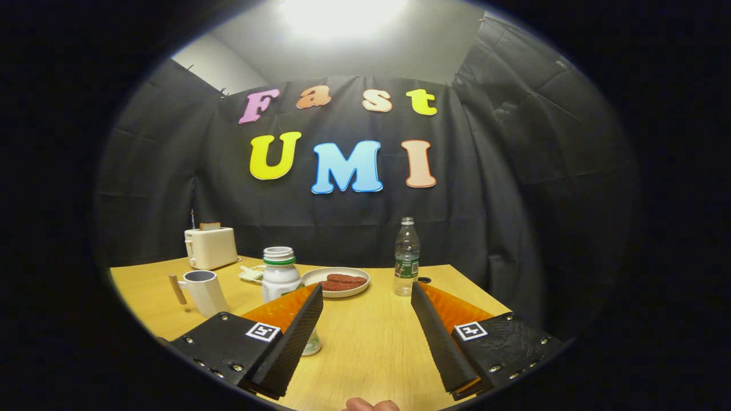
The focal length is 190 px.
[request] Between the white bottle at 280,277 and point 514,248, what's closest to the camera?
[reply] the white bottle at 280,277
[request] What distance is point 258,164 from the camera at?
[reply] about 890 mm
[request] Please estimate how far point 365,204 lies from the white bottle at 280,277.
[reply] about 720 mm
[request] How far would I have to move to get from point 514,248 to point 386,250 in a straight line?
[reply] about 611 mm
